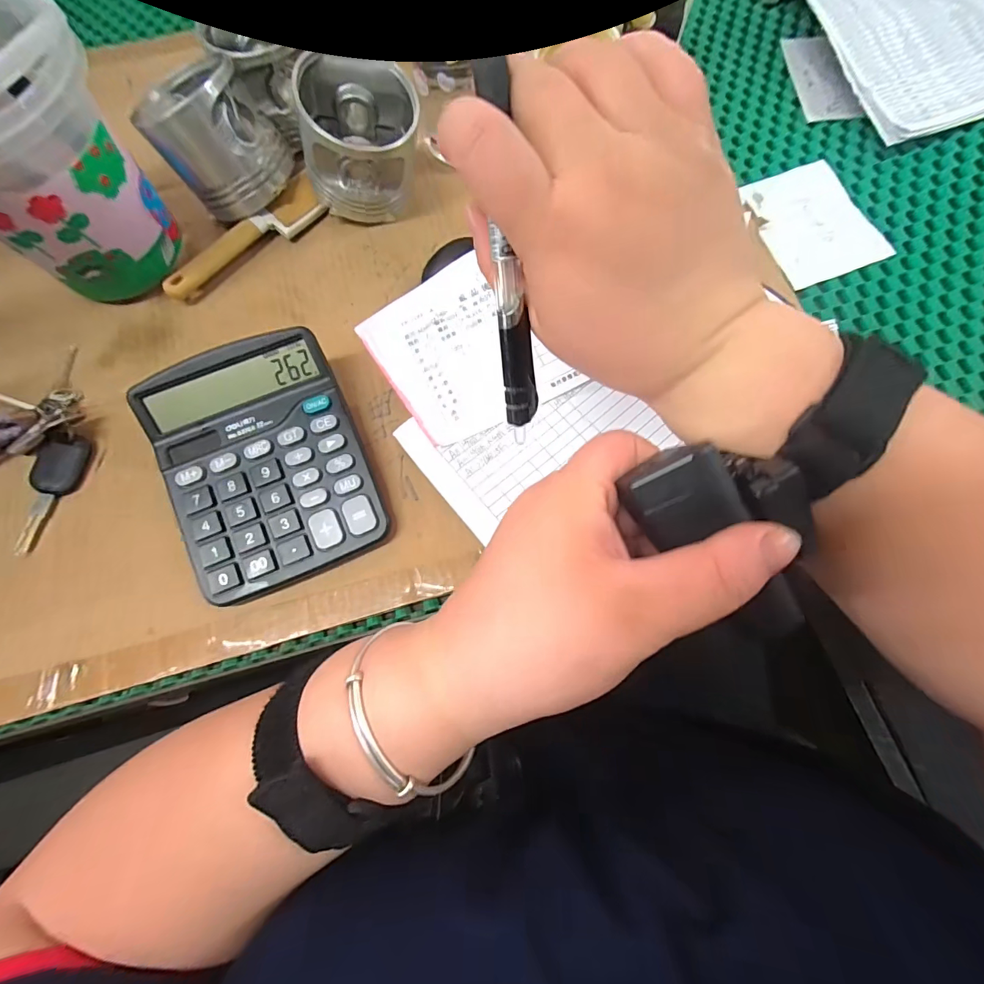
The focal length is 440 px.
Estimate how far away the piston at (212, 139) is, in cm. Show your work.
Edge pixels: (170, 76), (266, 208)
Actual span ≈ 12.1 cm
Span in pixels = sqrt((266 - 170)^2 + (208 - 76)^2) = 163 px
Distance from the camera = focal length * actual span / span in pixels = 440 * 12.1 / 163 = 32.7 cm
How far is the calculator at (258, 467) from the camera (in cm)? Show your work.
Edge pixels: (216, 348), (304, 578)
Actual span ≈ 15.2 cm
Span in pixels = sqrt((304 - 216)^2 + (578 - 348)^2) = 246 px
Distance from the camera = focal length * actual span / span in pixels = 440 * 15.2 / 246 = 27.2 cm
